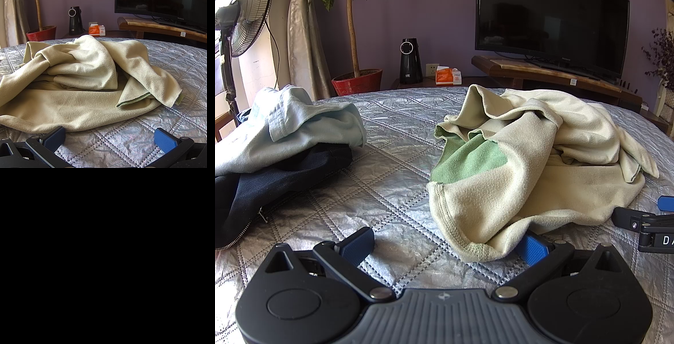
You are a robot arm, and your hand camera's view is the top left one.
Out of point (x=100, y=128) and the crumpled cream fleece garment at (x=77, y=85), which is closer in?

point (x=100, y=128)

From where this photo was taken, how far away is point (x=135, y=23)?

about 0.872 metres

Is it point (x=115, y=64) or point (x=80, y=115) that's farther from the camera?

point (x=115, y=64)

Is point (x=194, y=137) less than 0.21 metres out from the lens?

yep

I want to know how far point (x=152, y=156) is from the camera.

about 0.121 metres

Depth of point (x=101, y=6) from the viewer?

about 1.192 metres

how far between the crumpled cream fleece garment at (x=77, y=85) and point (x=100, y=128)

about 0.074 metres

